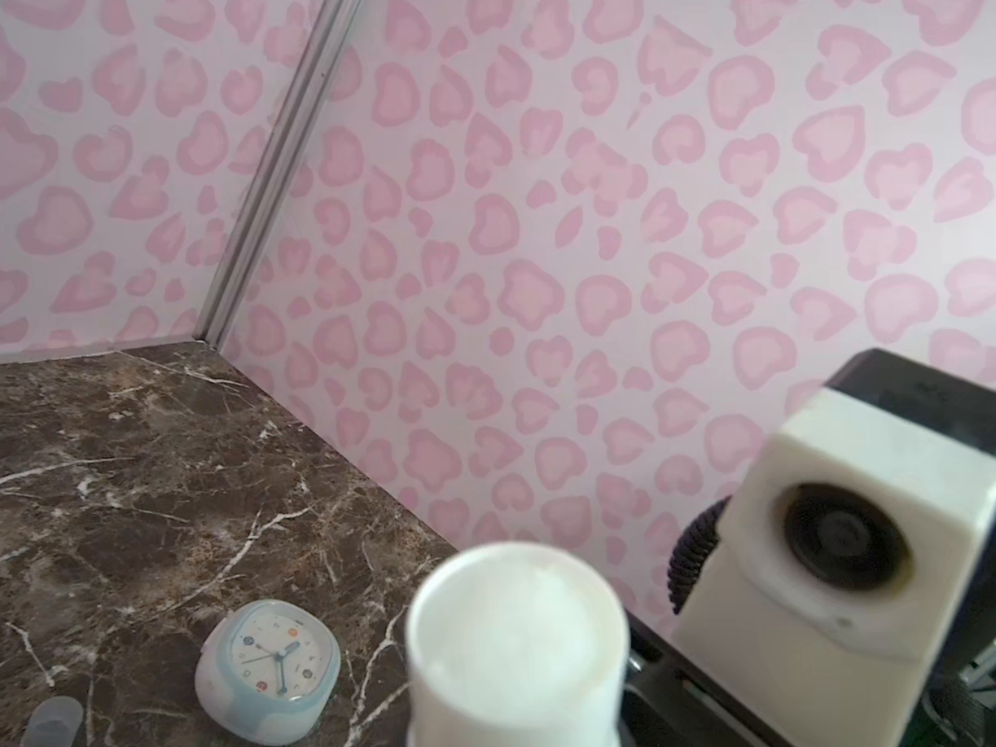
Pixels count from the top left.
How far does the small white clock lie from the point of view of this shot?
Estimated at 41 cm.
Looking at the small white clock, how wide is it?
Something like 10 cm.
